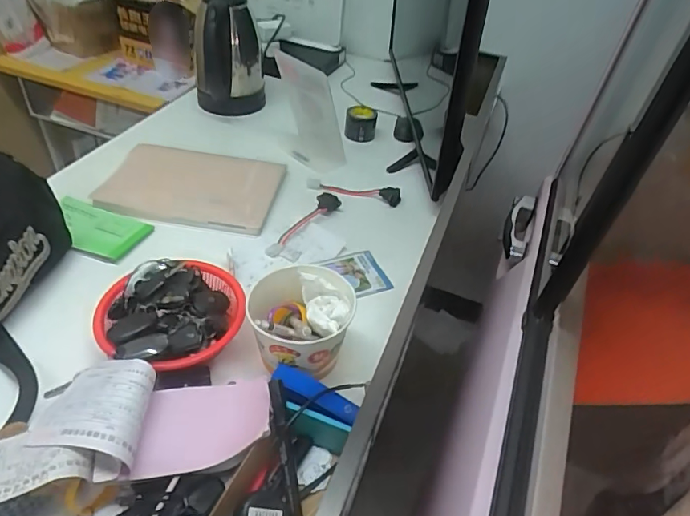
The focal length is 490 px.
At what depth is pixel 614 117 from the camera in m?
0.791

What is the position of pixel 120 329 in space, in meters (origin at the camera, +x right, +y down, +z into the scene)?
(-0.261, 0.084, 0.571)

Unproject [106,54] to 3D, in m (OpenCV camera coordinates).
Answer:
(-0.790, -0.676, 1.623)

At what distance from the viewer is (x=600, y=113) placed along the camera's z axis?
2.589 ft

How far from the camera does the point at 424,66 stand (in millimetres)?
1550

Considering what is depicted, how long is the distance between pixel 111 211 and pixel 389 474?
944mm

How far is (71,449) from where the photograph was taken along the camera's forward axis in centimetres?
43.8

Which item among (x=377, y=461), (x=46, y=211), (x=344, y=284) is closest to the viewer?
(x=344, y=284)

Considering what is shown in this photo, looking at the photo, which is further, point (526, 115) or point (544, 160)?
point (544, 160)

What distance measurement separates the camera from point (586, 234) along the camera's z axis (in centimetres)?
55.8

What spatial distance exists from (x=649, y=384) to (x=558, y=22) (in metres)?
0.803

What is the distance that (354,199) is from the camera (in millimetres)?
895

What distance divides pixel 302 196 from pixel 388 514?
0.866m

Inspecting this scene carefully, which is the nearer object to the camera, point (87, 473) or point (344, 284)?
point (87, 473)

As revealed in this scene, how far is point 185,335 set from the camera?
0.589 m

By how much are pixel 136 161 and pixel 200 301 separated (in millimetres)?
420

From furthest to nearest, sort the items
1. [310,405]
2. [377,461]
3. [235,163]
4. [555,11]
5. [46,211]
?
[377,461] → [555,11] → [235,163] → [46,211] → [310,405]

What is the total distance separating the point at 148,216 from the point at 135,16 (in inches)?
35.09

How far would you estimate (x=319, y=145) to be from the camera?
40.19 inches

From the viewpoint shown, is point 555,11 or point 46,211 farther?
point 555,11

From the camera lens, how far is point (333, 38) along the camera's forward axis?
69.18 inches

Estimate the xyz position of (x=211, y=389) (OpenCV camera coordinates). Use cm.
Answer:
(-14.9, 14.7, 54.9)

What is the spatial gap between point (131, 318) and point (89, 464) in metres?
0.184
